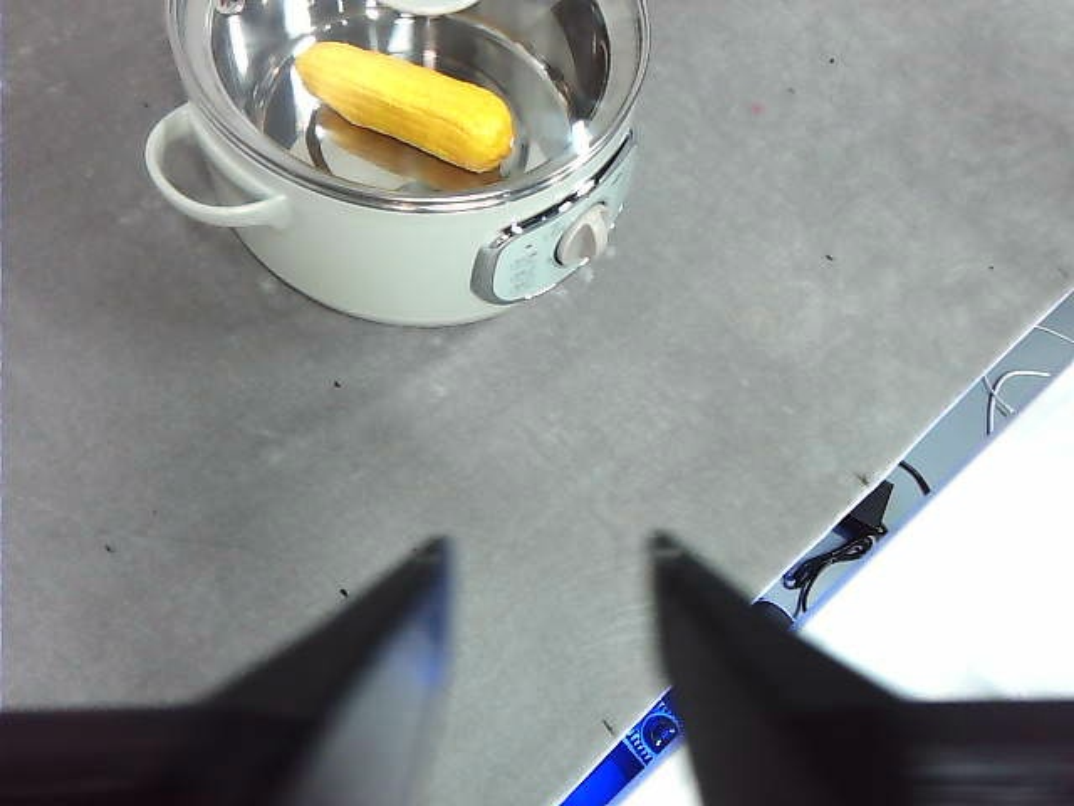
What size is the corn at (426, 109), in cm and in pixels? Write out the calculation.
Actual size: about 13.2 cm
Edge pixels: (298, 57), (510, 143)
Size in the image = sqrt((510 - 298)^2 + (143 - 57)^2) = 229 px
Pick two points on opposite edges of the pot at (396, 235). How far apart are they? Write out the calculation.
Actual size: about 23.7 cm
Edge pixels: (146, 162), (631, 162)
Size in the image = 631 - 146 = 485 px
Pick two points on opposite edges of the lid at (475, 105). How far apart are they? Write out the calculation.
Actual size: about 20.7 cm
Edge pixels: (197, 105), (631, 105)
Size in the image = 631 - 197 = 434 px
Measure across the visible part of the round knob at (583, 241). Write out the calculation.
Actual size: about 3.6 cm
Edge pixels: (561, 264), (608, 216)
Size in the image = sqrt((608 - 561)^2 + (264 - 216)^2) = 67 px
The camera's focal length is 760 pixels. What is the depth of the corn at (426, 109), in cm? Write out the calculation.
Depth = focal length * actual size / size in the image = 760 * 13.2 / 229 = 43.8 cm
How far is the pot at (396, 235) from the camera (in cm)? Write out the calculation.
Depth = focal length * actual size / size in the image = 760 * 23.7 / 485 = 37.1 cm
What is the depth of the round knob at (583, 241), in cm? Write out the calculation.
Depth = focal length * actual size / size in the image = 760 * 3.6 / 67 = 40.8 cm
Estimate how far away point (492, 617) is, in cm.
41.8
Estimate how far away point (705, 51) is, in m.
0.589
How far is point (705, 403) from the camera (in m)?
0.482
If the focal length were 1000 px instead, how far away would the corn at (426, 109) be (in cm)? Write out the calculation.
Depth = focal length * actual size / size in the image = 1000 * 13.2 / 229 = 57.6 cm
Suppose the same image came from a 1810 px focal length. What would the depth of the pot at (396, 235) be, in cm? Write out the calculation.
Depth = focal length * actual size / size in the image = 1810 * 23.7 / 485 = 88.4 cm
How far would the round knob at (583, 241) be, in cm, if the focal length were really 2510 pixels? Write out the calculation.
Depth = focal length * actual size / size in the image = 2510 * 3.6 / 67 = 134.9 cm
